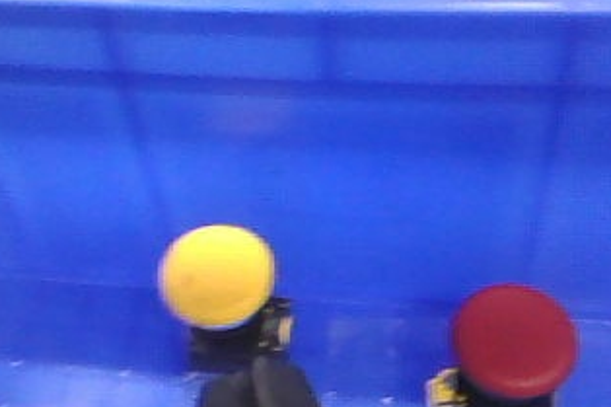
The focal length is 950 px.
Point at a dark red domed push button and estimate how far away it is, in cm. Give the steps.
Position in the image: (512, 335)
Endpoints: (452, 342), (576, 342)
Apparent size = 576 - 452 = 124 px
Real size ≈ 3.6 cm
Distance from the camera = focal length × real size / apparent size = 950 × 3.6 / 124 = 27.6 cm
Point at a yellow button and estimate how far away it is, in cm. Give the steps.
Position in the image: (215, 277)
Endpoints: (158, 276), (273, 276)
Apparent size = 273 - 158 = 115 px
Real size ≈ 3.7 cm
Distance from the camera = focal length × real size / apparent size = 950 × 3.7 / 115 = 30.6 cm
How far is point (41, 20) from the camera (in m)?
0.28
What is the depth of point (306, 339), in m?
0.37
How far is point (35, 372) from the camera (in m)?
0.37
